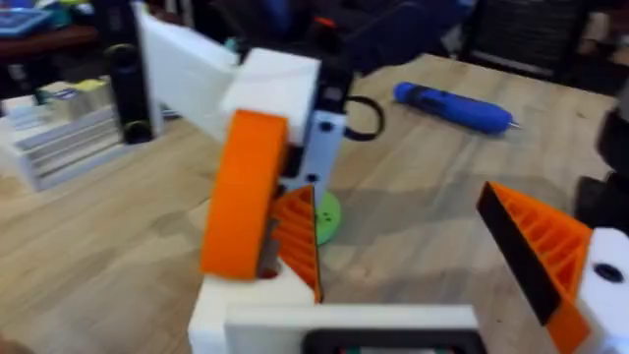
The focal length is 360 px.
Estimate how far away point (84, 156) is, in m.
0.468
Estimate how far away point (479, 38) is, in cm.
163.0
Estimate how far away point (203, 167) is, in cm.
48.4
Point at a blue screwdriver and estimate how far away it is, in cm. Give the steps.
Location: (475, 113)
Edge pixels: (396, 87), (519, 128)
Apparent span = √((519 - 396)² + (128 - 87)²) = 130 px
True span ≈ 22.3 cm
Depth = focal length · true span / apparent span = 360 · 22.3 / 130 = 61.8 cm
